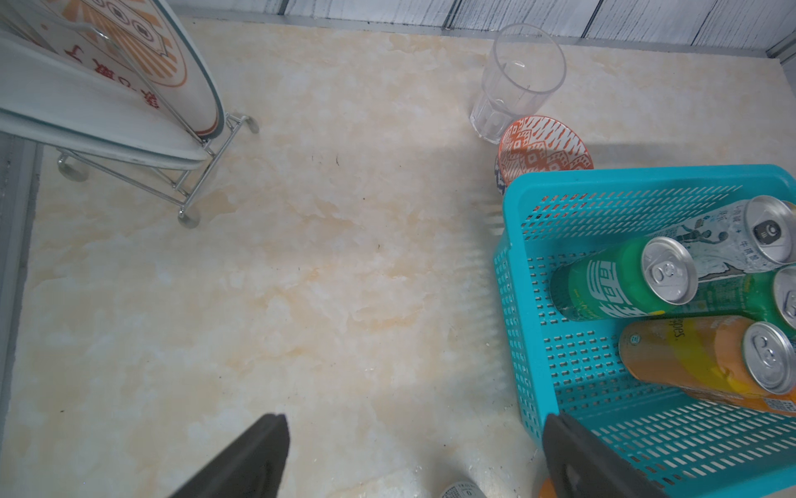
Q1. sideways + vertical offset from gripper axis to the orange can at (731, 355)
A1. Right 26.4 cm / down 7.7 cm.

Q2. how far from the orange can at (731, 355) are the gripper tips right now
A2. About 29.5 cm.

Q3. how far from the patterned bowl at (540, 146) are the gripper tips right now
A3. About 34.1 cm.

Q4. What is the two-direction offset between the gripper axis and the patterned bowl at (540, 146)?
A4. Right 16.2 cm / up 5.2 cm.

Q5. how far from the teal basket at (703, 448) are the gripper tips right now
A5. About 33.5 cm.

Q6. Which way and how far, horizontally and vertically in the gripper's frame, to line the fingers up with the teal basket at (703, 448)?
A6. Right 27.3 cm / down 17.1 cm.

